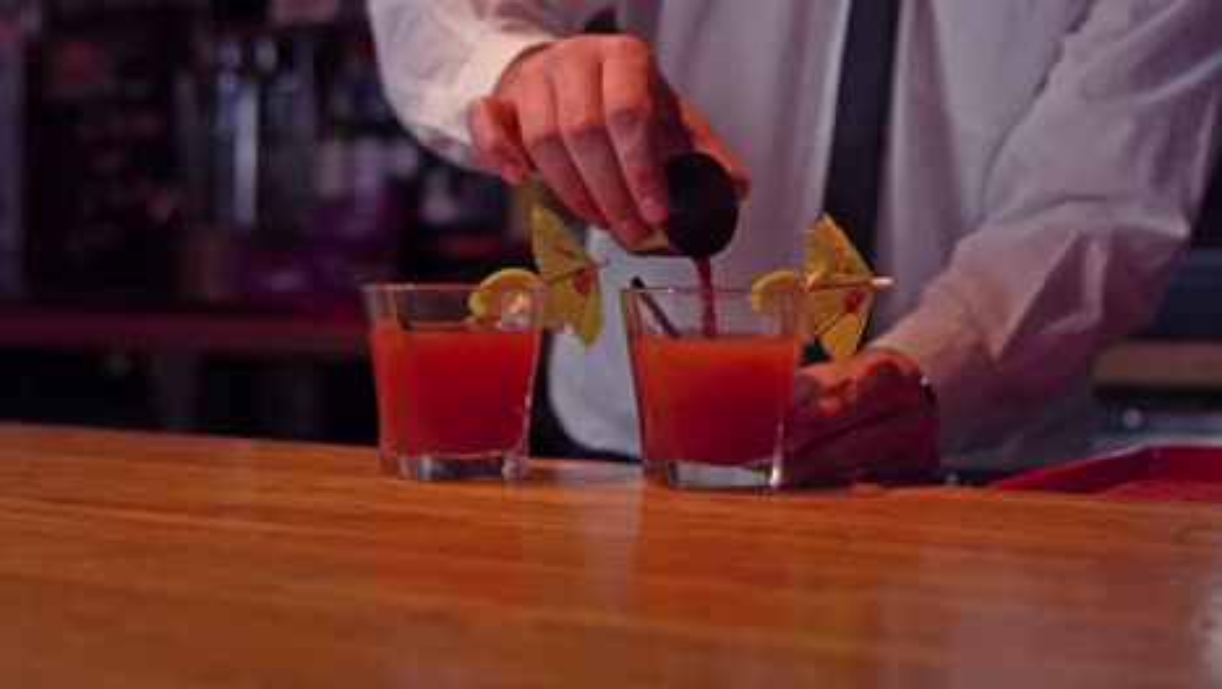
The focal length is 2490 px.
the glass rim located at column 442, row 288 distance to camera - 1.190 m.
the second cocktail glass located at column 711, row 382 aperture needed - 0.091 m.
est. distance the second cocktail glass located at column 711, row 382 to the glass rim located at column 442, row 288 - 0.141 m.
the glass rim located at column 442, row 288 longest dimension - 0.089 m.
